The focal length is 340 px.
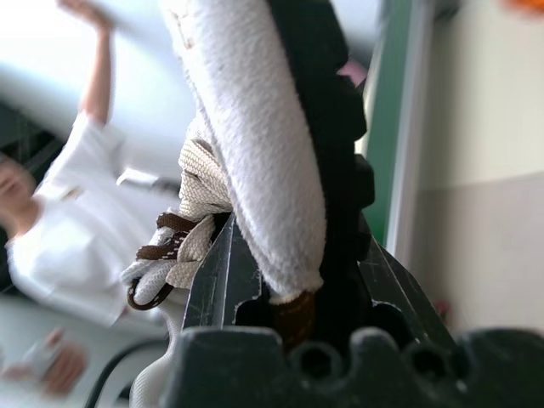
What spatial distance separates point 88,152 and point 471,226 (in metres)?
1.017

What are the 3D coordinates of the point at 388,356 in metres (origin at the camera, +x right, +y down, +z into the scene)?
(0.020, 0.026, 0.055)

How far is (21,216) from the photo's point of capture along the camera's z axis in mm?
908

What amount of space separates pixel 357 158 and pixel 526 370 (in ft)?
0.166

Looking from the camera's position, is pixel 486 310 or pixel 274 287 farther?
pixel 486 310

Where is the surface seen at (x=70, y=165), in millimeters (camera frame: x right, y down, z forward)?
(-589, -105, 979)

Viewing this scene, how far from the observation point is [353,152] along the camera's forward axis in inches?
3.15

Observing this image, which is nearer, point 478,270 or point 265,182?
point 265,182

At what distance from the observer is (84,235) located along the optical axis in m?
0.924

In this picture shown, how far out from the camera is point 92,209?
0.954 metres

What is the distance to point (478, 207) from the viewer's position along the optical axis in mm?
303

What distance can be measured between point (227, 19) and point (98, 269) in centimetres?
100.2

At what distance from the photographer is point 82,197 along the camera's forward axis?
0.962 meters

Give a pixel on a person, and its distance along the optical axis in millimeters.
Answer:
[52, 229], 927 millimeters

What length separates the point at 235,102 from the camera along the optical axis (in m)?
0.075

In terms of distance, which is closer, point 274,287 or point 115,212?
point 274,287

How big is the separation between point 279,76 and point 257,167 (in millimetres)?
20

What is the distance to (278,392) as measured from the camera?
50 millimetres
